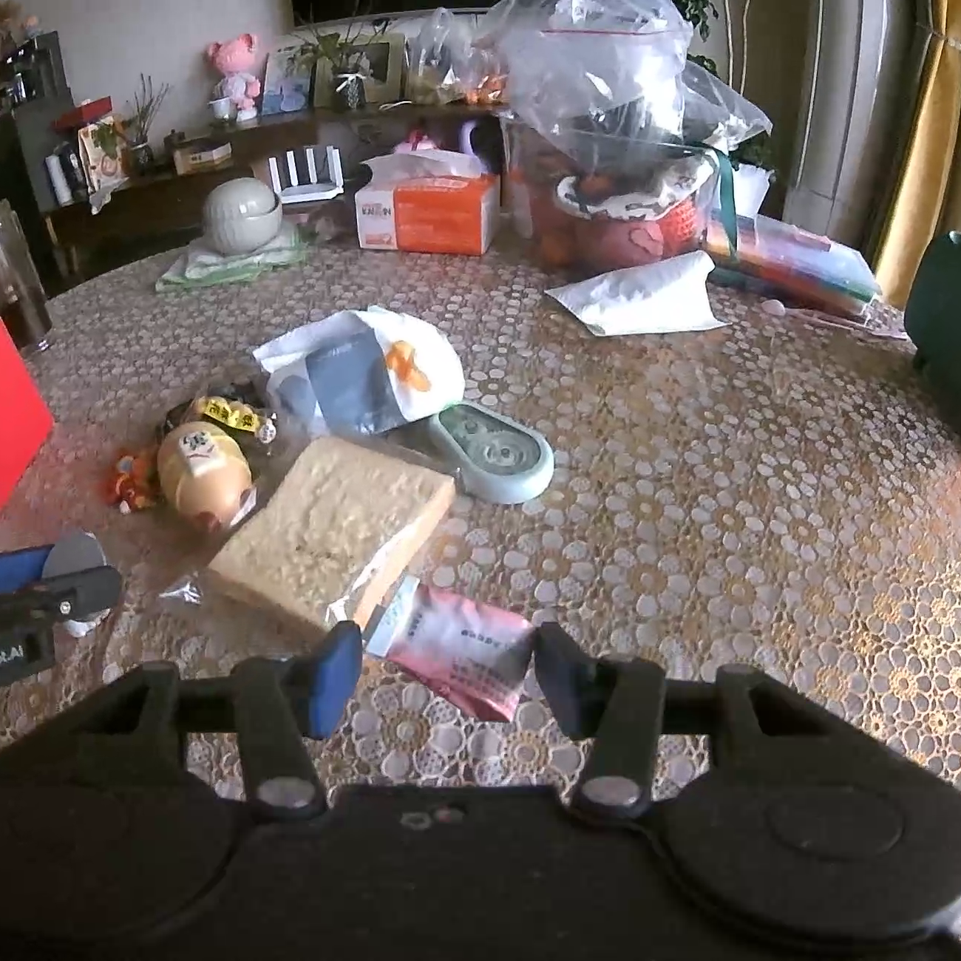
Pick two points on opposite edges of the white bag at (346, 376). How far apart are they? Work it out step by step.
Actual span: about 11.0 cm
Endpoints: (272, 403), (448, 341)
Span in pixels = sqrt((448 - 272)^2 + (403 - 341)^2) = 187 px
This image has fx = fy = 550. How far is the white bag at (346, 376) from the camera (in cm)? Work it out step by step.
Distance from the camera = focal length * actual span / span in pixels = 550 * 11.0 / 187 = 32.4 cm
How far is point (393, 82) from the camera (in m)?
1.47
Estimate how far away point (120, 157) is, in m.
1.72
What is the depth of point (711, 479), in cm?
29.9
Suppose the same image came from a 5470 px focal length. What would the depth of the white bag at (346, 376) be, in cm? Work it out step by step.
Distance from the camera = focal length * actual span / span in pixels = 5470 * 11.0 / 187 = 321.8 cm
